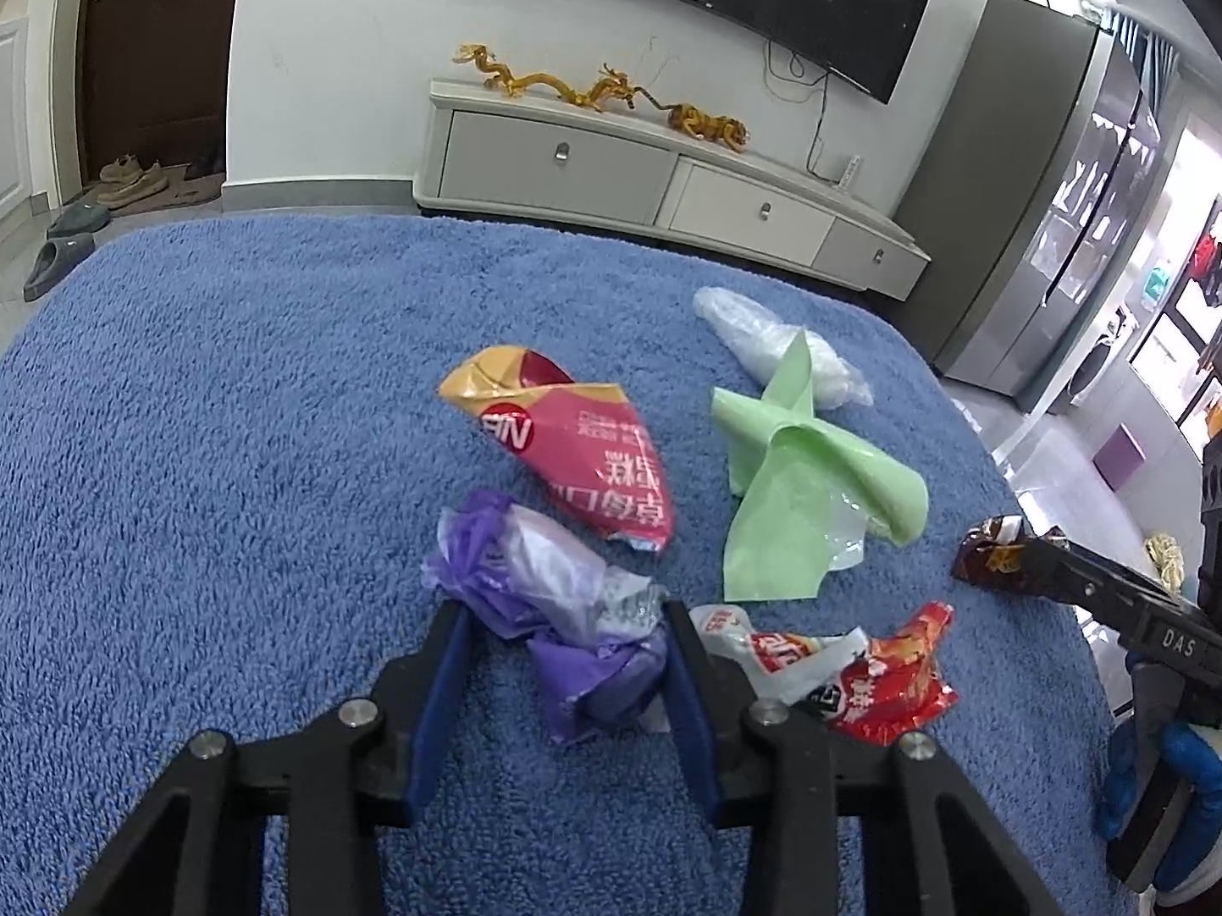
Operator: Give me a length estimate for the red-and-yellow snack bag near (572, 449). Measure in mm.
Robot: 74 mm.
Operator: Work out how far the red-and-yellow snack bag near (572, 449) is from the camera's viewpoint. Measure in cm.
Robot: 13.6 cm.
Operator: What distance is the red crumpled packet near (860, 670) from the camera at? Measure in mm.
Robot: 117 mm.
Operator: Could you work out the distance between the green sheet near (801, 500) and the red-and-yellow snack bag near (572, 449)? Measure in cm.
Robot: 7.6 cm.
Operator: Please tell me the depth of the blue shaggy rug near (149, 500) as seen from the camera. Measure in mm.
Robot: 121 mm.
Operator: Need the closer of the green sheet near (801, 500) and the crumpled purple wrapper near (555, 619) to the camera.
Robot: The crumpled purple wrapper.
